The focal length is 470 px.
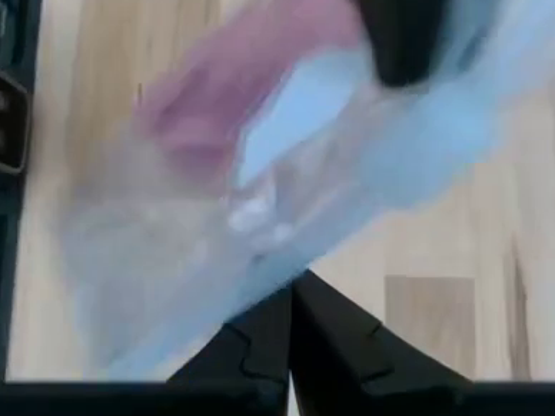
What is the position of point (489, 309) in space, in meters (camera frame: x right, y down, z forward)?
(0.104, 0.050, 0.237)

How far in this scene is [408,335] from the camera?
0.763 ft

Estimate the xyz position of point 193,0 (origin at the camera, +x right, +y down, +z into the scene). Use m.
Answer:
(-0.046, -0.112, 0.251)

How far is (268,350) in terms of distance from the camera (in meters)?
0.066

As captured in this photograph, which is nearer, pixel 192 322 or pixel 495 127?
pixel 192 322

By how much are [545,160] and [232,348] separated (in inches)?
9.33

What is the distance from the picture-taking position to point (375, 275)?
0.774 ft

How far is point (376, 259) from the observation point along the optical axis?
0.237 meters

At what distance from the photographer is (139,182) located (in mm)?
235

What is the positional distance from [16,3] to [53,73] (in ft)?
0.157

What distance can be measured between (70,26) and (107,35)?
0.83 inches

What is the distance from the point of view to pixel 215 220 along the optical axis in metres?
0.235

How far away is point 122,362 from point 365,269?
12.8 cm

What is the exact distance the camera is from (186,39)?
0.248m

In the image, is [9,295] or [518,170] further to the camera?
[518,170]

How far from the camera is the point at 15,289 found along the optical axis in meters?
0.224

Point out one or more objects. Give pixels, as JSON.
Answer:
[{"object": "clear wrapper", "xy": [362, 143]}, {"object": "pink bandage", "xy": [239, 79]}]
